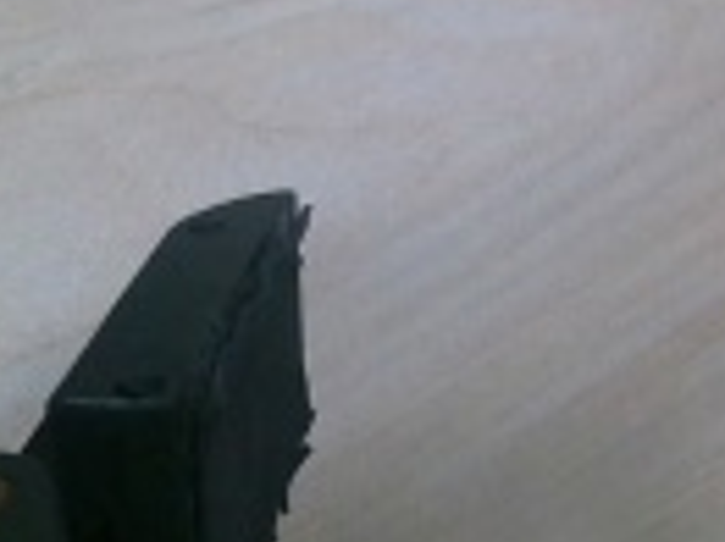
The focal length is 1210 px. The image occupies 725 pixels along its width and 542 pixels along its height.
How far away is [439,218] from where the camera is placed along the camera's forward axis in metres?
0.136

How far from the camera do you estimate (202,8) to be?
0.479ft

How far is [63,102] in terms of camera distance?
0.139 m

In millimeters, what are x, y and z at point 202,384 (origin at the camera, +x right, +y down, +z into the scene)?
(-9, 7, 74)

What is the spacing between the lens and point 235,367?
0.263 ft

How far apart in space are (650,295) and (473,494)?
0.031 metres

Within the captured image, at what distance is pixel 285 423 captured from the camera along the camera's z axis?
0.095m

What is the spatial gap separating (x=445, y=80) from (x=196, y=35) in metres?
0.030

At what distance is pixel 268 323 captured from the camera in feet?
0.293

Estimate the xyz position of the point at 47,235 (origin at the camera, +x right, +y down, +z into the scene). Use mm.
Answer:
(-33, -4, 132)

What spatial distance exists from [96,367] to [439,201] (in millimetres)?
68

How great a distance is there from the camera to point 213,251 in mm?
89

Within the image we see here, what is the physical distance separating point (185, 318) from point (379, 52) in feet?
0.238

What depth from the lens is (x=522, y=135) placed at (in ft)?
0.465

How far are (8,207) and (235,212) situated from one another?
4.7 centimetres

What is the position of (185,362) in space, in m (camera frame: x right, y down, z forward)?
(-0.011, 0.006, 0.075)

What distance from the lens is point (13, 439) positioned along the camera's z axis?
0.403ft

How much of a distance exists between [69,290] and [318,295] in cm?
2.6
